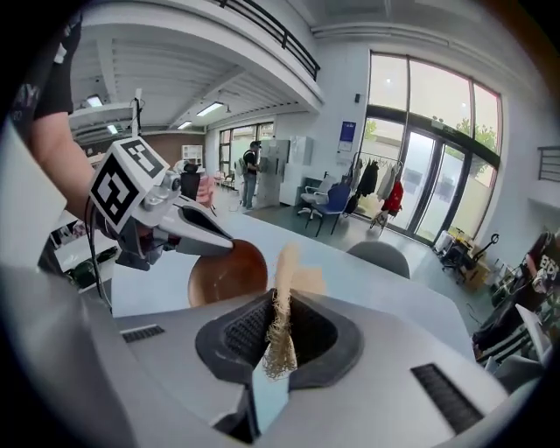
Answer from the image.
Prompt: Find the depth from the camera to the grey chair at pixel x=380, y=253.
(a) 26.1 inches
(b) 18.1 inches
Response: (b) 18.1 inches

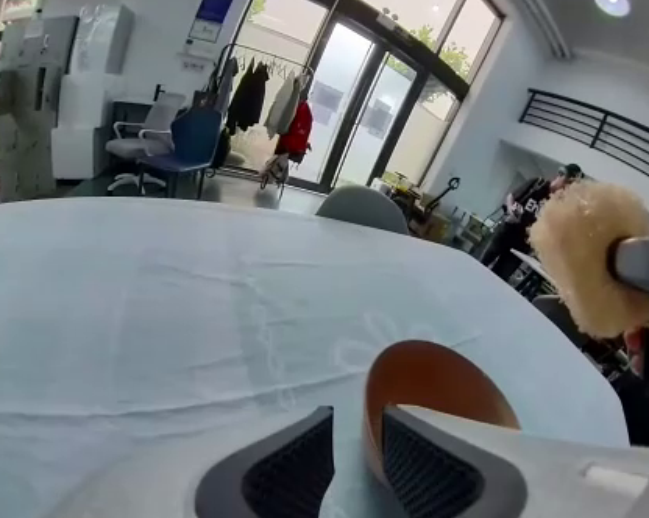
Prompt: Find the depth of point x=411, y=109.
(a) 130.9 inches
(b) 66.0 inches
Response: (a) 130.9 inches

